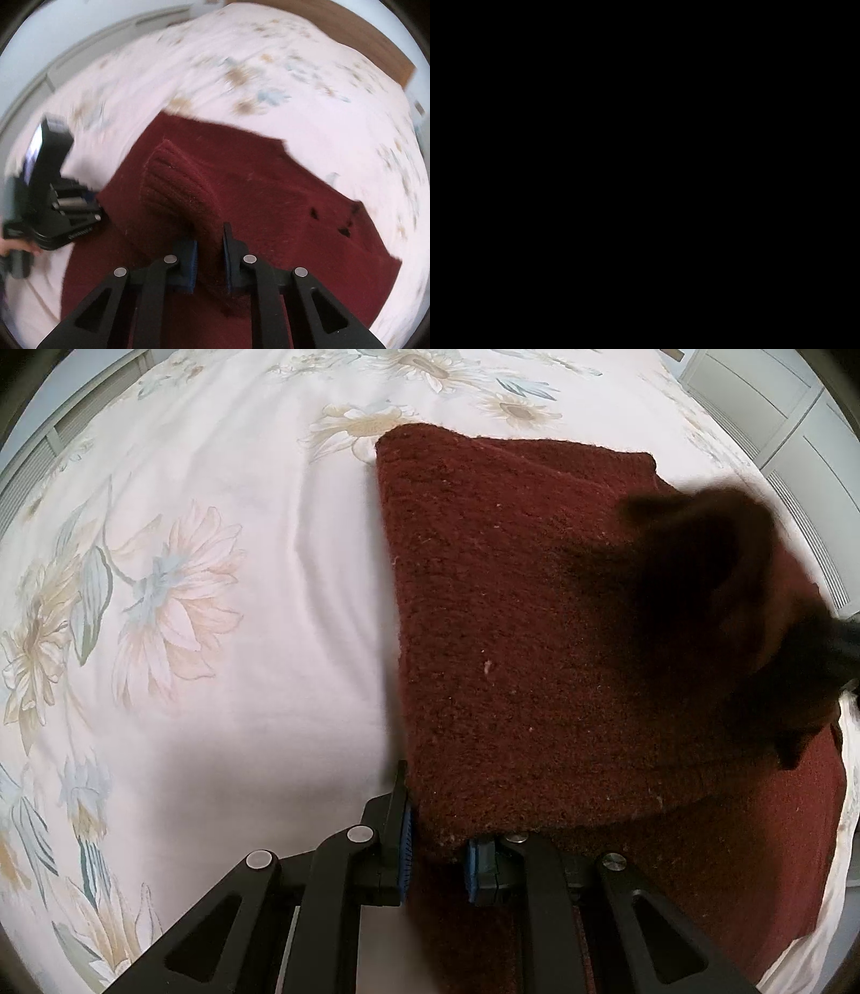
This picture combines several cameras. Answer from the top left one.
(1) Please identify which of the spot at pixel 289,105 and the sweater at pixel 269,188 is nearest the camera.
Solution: The sweater at pixel 269,188.
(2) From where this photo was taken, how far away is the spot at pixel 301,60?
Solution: 40.4cm.
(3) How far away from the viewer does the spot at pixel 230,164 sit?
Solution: 19.1cm.
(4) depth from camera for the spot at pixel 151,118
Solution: 24.3cm.
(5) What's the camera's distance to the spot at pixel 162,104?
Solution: 25.7cm.
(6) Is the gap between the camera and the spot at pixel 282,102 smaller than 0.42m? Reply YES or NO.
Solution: YES.
